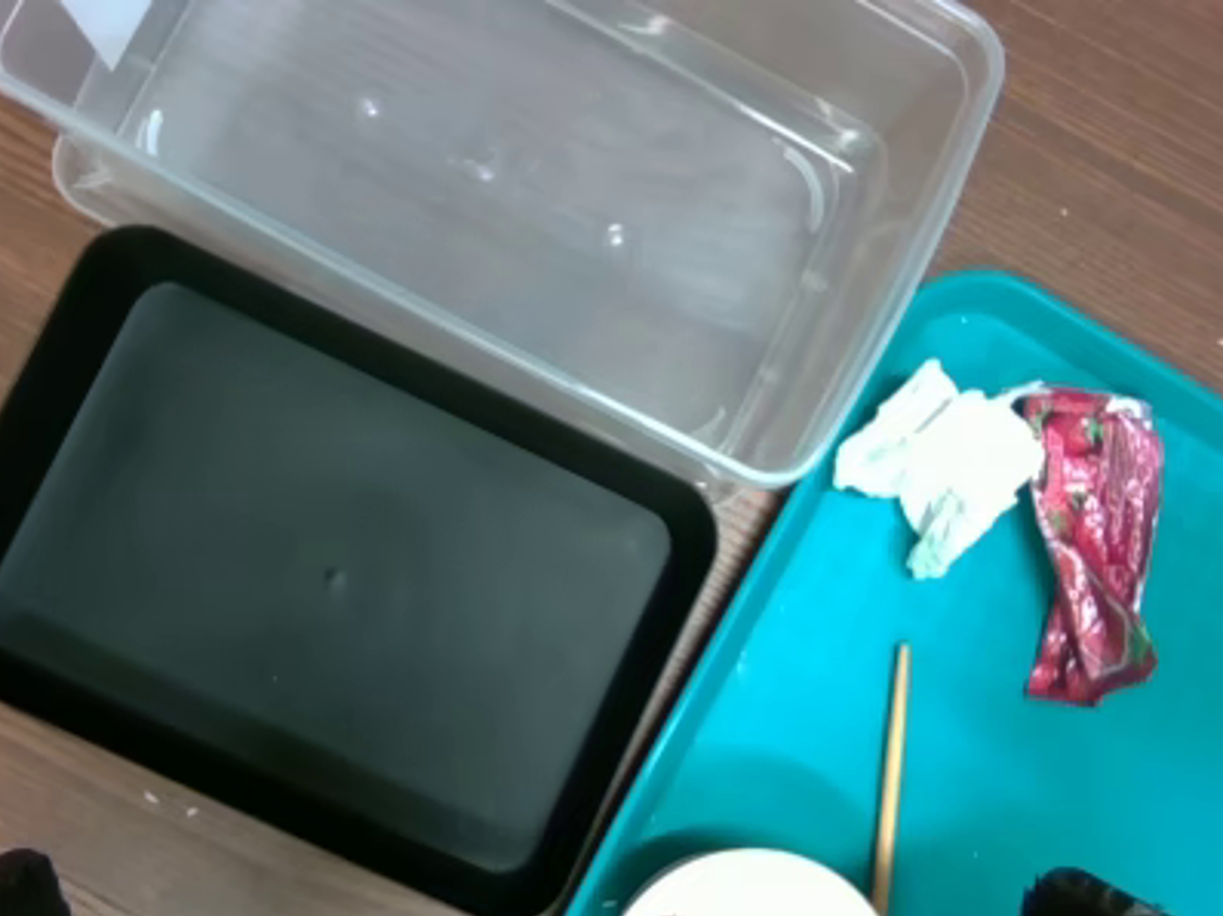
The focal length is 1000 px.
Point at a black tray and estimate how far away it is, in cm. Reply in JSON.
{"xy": [302, 570], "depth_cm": 41.3}
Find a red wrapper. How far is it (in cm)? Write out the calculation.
Location: (1101, 481)
Endpoints: (1089, 390), (1099, 698)
Size in the image = √((1099 − 1089)² + (698 − 390)²) = 308 px
Physical size ≈ 13.1 cm
Distance from the camera = focal length × physical size / size in the image = 1000 × 13.1 / 308 = 42.5 cm
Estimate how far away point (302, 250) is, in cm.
32.5
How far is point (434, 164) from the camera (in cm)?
42.8
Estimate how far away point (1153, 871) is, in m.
0.437
